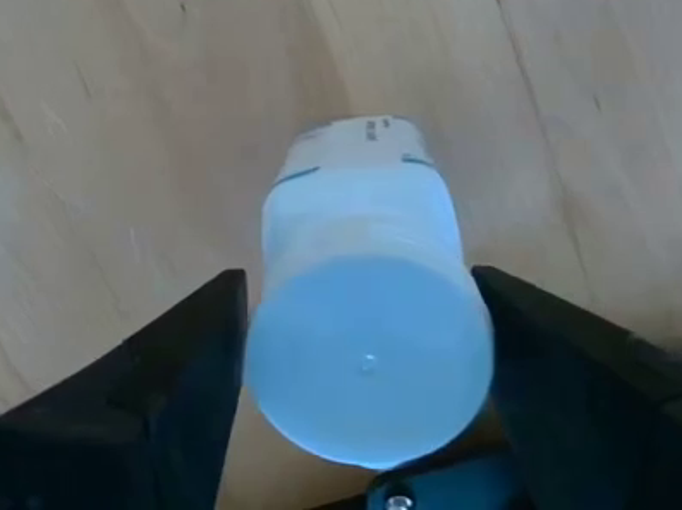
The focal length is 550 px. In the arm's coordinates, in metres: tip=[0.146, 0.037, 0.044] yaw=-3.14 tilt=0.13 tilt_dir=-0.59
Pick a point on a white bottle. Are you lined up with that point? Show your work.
White bottle: at (366, 320)
Spot straight below the gripper: (363, 293)
Gap right in the image ≈ 0.001 m
Gap up in the image ≈ 0.008 m (as if seen from straight overhead; perspective puts the point's pixel below the landing spot)
Image right, in the arm's axes = (cos(yaw), sin(yaw)) = (cos(-3.14), sin(-3.14)) = (-1.000, -0.002)
Image up, in the arm's axes = (-sin(yaw), cos(yaw)) = (0.002, -1.000)
Move = gap right × image right + gap up × image up = 0.001 × (-1.000, -0.002) + 0.008 × (0.002, -1.000) = (-0.001, -0.008) m
Goal = tip + move = (0.146, 0.037) + (-0.001, -0.008) = (0.145, 0.029) m
Length of the move = √((-0.001)² + (-0.008)²) = 0.008 m
Lined up (within 0.02 m)? 0.008 < 0.02, so yes
